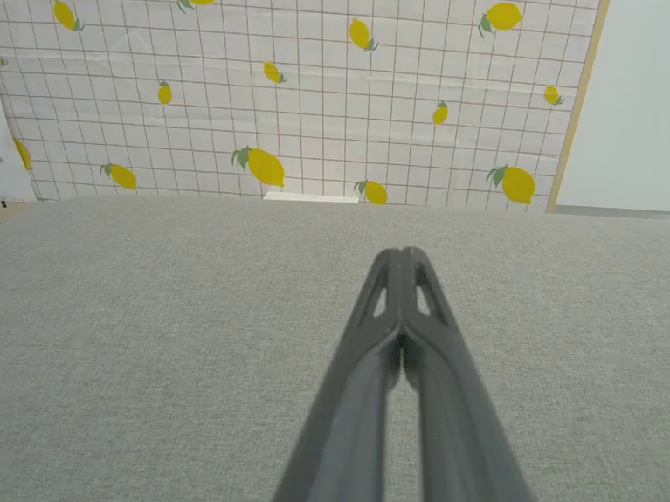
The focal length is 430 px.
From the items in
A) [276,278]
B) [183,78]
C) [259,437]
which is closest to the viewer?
[259,437]

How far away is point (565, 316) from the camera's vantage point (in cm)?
30.6

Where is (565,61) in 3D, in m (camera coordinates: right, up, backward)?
(0.478, 0.397, -0.830)

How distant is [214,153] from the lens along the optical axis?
103.4 centimetres

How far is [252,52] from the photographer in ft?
2.962

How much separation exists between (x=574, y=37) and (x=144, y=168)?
3.302ft

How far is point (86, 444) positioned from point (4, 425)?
0.161 feet

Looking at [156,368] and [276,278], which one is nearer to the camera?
[156,368]

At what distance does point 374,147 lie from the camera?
980 millimetres

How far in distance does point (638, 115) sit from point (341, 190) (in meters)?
0.805

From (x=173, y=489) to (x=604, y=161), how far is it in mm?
1257

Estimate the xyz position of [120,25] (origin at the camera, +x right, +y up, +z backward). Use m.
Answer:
(-0.442, 0.465, -0.905)

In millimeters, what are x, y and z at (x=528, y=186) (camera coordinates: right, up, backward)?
(460, 155, -983)

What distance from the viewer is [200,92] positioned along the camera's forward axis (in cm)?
96.2

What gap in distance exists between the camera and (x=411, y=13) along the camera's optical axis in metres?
0.824

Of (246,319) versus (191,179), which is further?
(191,179)

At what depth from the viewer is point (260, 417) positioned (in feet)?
0.780

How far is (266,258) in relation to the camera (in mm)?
377

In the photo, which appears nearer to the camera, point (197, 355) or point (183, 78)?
point (197, 355)

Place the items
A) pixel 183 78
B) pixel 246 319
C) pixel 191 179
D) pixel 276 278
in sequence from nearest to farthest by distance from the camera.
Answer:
pixel 246 319 → pixel 276 278 → pixel 183 78 → pixel 191 179

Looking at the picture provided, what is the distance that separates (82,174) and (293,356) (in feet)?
3.430

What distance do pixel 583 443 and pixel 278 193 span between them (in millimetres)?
928

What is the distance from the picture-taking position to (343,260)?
374 mm
